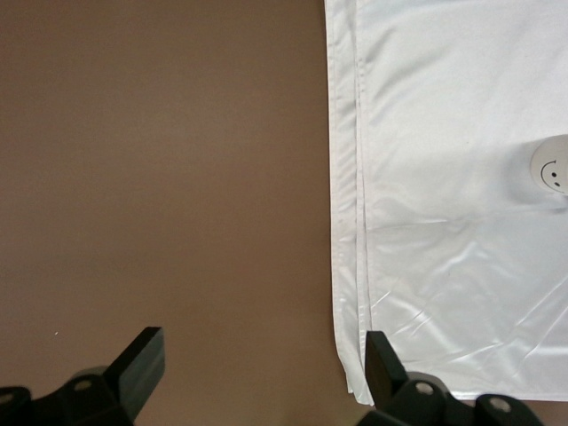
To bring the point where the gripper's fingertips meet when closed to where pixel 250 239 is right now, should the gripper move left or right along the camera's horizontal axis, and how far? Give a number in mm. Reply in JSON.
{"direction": "left", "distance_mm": 50}

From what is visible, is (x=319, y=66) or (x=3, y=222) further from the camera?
(x=3, y=222)

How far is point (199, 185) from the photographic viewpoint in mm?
564

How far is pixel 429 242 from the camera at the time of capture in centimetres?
56.0

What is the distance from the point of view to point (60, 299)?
0.623 metres

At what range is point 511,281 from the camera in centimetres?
56.6

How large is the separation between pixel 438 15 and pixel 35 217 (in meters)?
0.725

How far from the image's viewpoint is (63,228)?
1.947ft

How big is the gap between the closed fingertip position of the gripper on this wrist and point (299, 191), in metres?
0.407

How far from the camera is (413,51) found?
0.502 meters

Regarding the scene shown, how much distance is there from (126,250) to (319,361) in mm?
394

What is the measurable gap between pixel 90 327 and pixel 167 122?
407 millimetres

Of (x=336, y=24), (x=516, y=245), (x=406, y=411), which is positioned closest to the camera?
(x=406, y=411)

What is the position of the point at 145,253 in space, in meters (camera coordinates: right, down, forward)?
(-0.246, 0.063, 0.594)

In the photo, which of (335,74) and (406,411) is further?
(335,74)

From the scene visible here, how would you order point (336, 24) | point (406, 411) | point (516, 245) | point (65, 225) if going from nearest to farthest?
point (406, 411) < point (336, 24) < point (516, 245) < point (65, 225)

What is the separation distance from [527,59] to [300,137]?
34.7 centimetres

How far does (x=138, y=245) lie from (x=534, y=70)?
0.677m

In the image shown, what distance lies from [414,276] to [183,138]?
0.442 meters

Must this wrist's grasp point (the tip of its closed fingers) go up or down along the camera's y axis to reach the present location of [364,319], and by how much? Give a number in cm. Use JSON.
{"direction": "down", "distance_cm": 11.6}

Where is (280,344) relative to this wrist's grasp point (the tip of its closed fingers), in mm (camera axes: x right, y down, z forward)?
(0, 168, 452)

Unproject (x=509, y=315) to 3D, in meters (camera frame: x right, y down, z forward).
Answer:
(0.378, 0.168, 0.578)

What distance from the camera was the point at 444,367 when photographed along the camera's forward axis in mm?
606

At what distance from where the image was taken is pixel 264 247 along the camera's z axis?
580 mm

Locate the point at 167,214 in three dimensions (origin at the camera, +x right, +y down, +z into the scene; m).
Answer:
(-0.201, -0.004, 0.577)

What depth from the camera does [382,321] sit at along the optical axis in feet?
1.947

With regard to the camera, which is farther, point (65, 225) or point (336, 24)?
point (65, 225)
